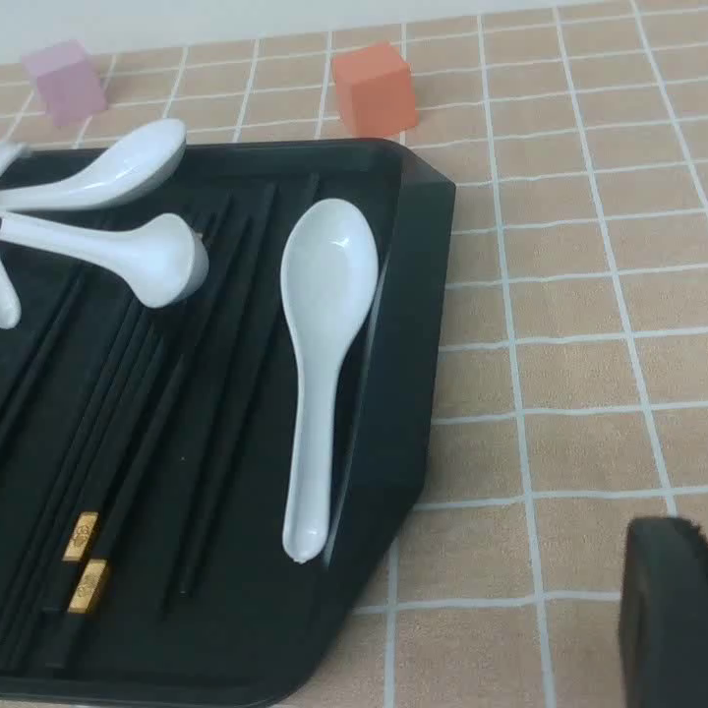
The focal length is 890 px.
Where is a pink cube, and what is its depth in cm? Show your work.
Pixel: (57, 67)
Edge pixels: (39, 95), (94, 68)
Size in pixels = √((94 − 39)² + (95 − 68)²) = 61 px
Physical size ≈ 3.7 cm
Distance = focal length × physical size ÷ size in pixels = 890 × 3.7 ÷ 61 = 54.0 cm
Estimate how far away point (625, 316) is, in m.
0.384
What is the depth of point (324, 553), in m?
0.307
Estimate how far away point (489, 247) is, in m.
0.428
